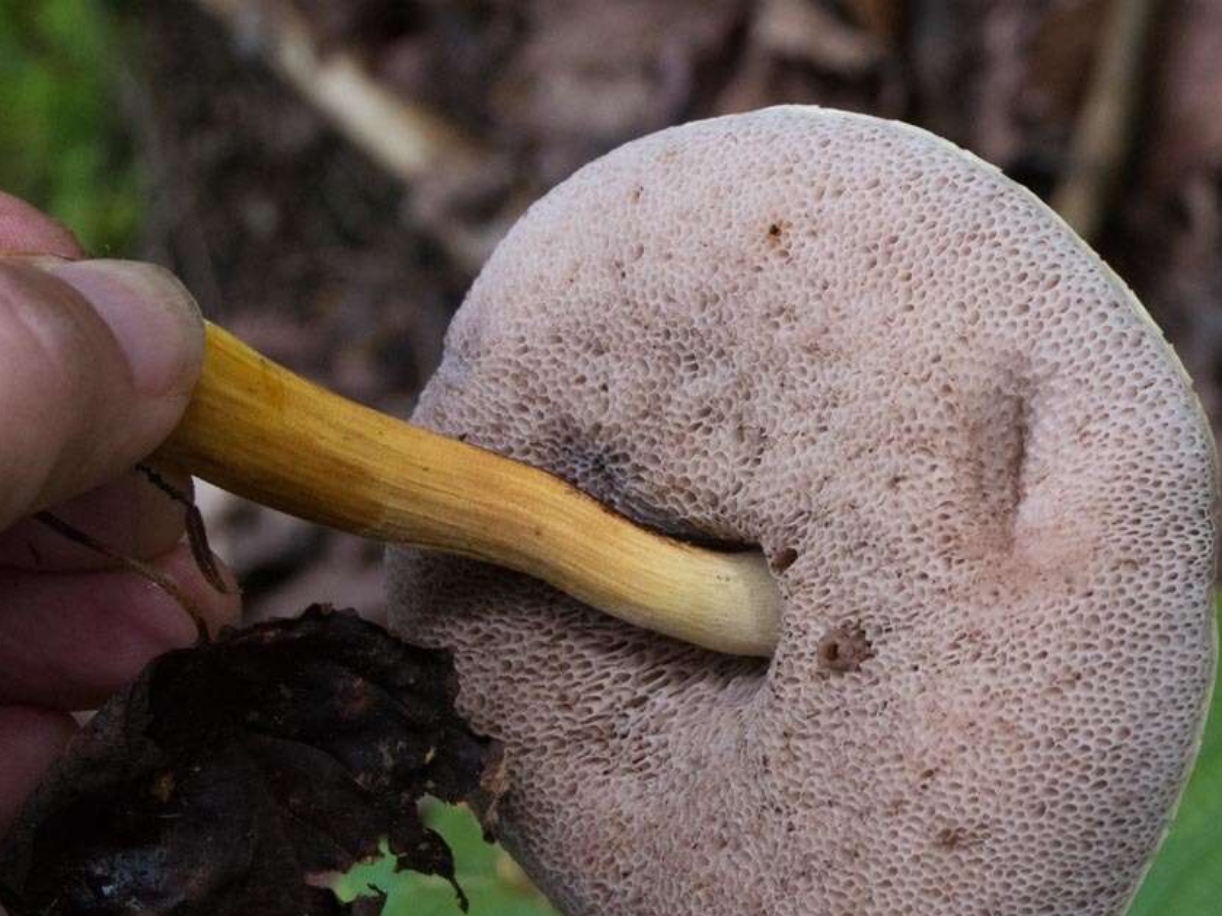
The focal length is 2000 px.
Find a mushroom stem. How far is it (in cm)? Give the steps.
Position in the image: (455, 503)
Edge pixels: (192, 402), (778, 625)
Apparent size = √((778 − 192)² + (625 − 402)²) = 627 px
Real size ≈ 7.2 cm
Distance from the camera = focal length × real size ÷ apparent size = 2000 × 7.2 ÷ 627 = 23.0 cm
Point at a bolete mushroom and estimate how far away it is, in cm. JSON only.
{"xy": [880, 545], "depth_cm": 21.7}
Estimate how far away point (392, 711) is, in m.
0.230
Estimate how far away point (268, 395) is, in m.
0.218
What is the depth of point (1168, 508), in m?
0.206
